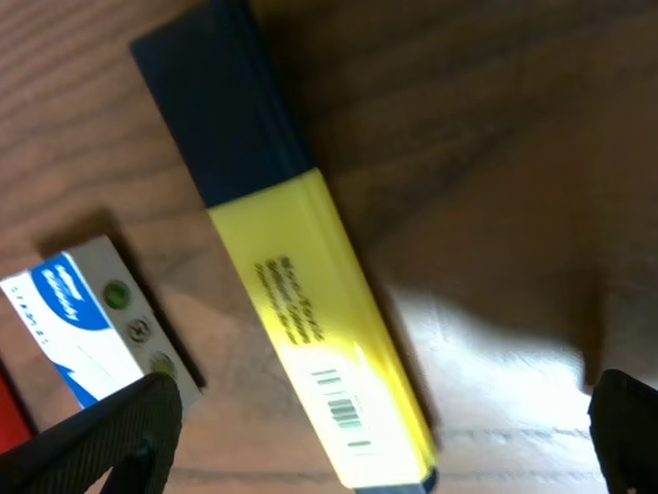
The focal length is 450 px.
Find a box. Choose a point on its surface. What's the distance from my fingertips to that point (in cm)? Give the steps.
Where the fingertips would meet: at (380, 408), depth ≈ 9.5 cm
Box: at (81, 308), depth ≈ 10.6 cm
Ahead = object depth - fingertip depth = 10.6 - 9.5 = 1.1 cm
Right of the fingertips ≈ -7.2 cm
Down from the fingertips ≈ -2.0 cm
Total distance = √(ahead² + right² + down²) = √(1.1² + (-7.2)² + (-2.0)²) = 7.6 cm
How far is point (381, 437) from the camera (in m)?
0.101
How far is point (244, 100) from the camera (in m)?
0.081
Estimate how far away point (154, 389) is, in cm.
8.6
